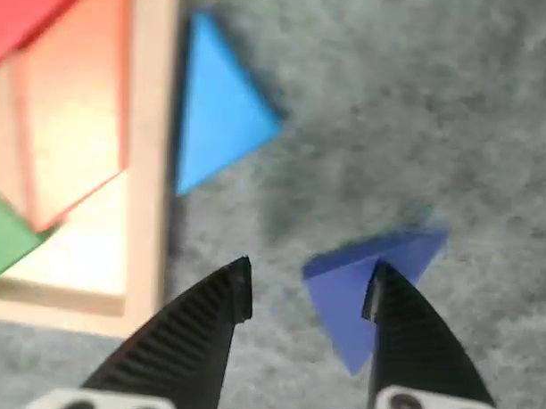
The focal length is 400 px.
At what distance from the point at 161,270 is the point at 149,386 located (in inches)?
2.12

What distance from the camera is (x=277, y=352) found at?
15.3 centimetres

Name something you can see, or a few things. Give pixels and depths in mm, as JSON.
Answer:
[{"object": "light blue triangle", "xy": [219, 115], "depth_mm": 105}, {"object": "dark blue triangle", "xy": [335, 278], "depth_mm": 128}]

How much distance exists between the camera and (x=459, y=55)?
0.341 feet

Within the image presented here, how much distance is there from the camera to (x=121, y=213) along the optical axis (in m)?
0.125

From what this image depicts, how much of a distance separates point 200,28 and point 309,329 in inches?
4.15

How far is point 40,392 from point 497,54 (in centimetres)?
20.4

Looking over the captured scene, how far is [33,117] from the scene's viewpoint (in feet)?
0.354

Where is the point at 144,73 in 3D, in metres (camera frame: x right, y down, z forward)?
(-0.032, -0.032, 0.101)

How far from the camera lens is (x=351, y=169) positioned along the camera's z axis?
0.391 feet

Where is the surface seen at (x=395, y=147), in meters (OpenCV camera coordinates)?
(0.035, -0.017, 0.115)

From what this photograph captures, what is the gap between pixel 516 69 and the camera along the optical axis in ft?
0.343

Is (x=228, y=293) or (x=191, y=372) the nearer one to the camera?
(x=191, y=372)

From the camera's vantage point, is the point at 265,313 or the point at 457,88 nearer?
the point at 457,88

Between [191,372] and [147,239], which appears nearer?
[191,372]

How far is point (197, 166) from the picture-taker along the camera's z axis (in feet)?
0.366

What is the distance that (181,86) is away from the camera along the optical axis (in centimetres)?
11.0

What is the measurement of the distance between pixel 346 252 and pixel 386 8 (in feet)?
0.235
